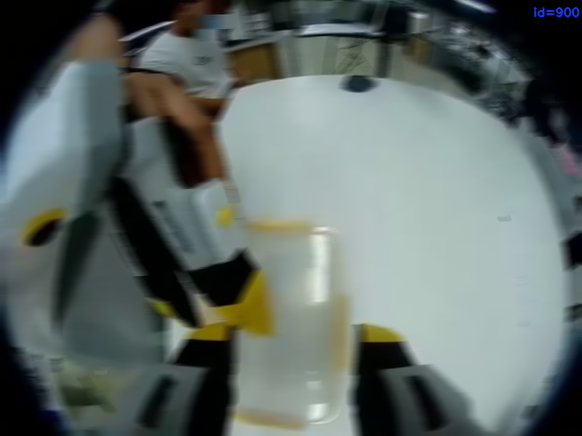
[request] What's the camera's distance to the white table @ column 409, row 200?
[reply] About 9.4 inches
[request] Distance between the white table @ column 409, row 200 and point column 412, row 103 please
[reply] About 13.3 inches
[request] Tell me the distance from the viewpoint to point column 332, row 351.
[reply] About 7.1 inches
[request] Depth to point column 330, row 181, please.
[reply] About 10.4 inches
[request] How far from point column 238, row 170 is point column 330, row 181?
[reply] About 5.9 inches
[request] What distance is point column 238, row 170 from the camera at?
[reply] About 11.7 inches
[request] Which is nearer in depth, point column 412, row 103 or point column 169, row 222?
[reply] Point column 169, row 222
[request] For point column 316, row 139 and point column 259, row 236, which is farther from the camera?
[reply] Point column 316, row 139
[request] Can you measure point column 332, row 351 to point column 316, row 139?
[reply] About 12.6 inches
